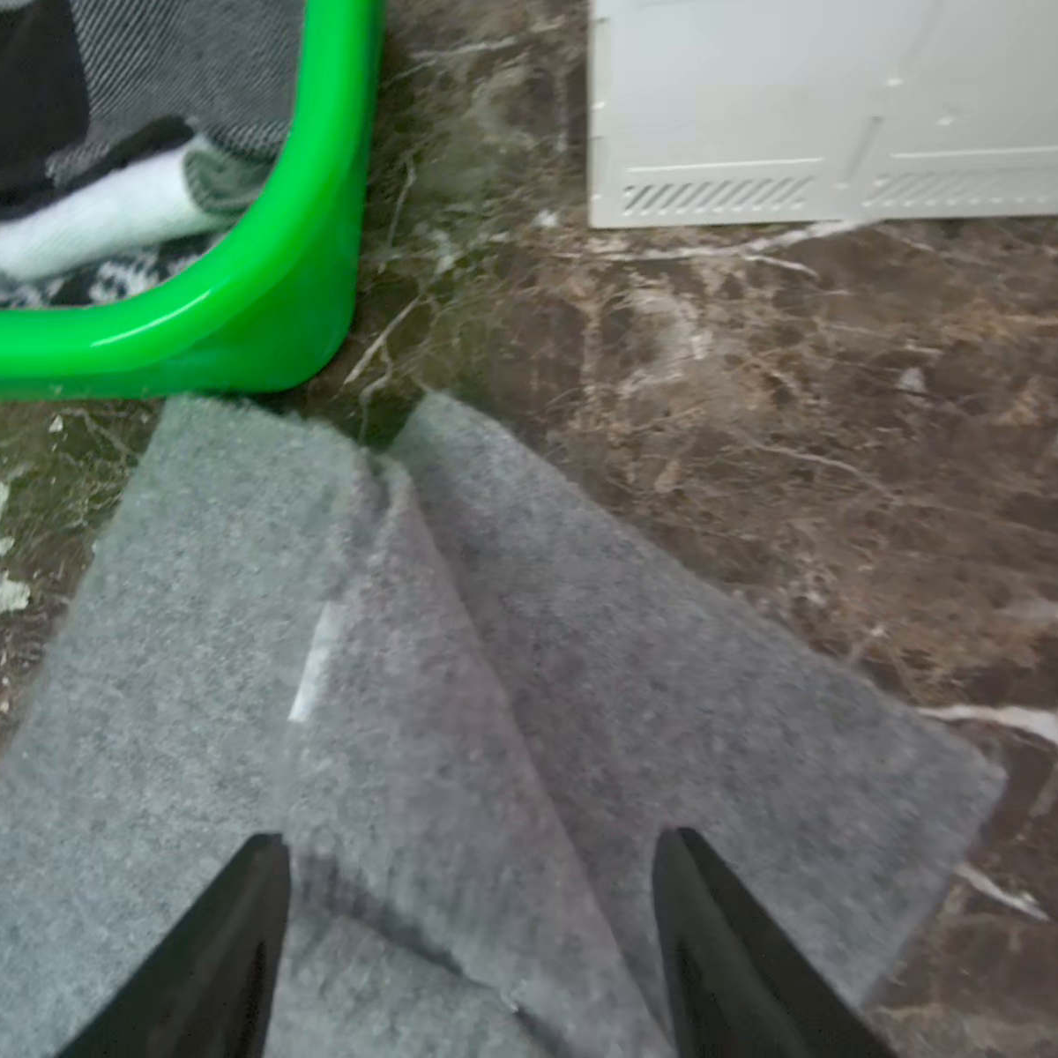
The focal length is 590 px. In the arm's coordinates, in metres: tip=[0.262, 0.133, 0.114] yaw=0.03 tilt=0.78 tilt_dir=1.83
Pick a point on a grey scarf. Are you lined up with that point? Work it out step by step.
Grey scarf: pixel (264, 689)
Going straight down, the gripper lands at: (512, 822)
Error right in the image ≈ -0.076 m
Error up in the image ≈ 0.030 m
Image right, in the arm's axes = (cos(yaw), sin(yaw)) = (cos(0.03), sin(0.03)) = (1.000, 0.030)
Image up, in the arm's axes = (-sin(yaw), cos(yaw)) = (-0.030, 1.000)
Move = error right · image right + error up · image up = -0.076 · (1.000, 0.030) + 0.030 · (-0.030, 1.000) = (-0.077, 0.028) m
Goal = tip + move = (0.262, 0.133) + (-0.077, 0.028) = (0.185, 0.161) m
Distance to move = √((-0.077)² + 0.028²) = 0.082 m
Lined up (within 0.02 m)? 0.082 ≥ 0.02, so no
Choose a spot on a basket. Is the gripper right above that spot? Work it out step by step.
Basket: pixel (81, 352)
Going straight down, the gripper lands at: (512, 822)
Error right in the image ≈ -0.095 m
Error up in the image ≈ 0.100 m
Image right, in the arm's axes = (cos(yaw), sin(yaw)) = (cos(0.03), sin(0.03)) = (1.000, 0.030)
Image up, in the arm's axes = (-sin(yaw), cos(yaw)) = (-0.030, 1.000)
Move = error right · image right + error up · image up = -0.095 · (1.000, 0.030) + 0.100 · (-0.030, 1.000) = (-0.098, 0.097) m
Goal = tip + move = (0.262, 0.133) + (-0.098, 0.097) = (0.164, 0.230) m
Distance to move = √((-0.098)² + 0.097²) = 0.138 m
Lined up (within 0.02 m)? 0.138 ≥ 0.02, so no
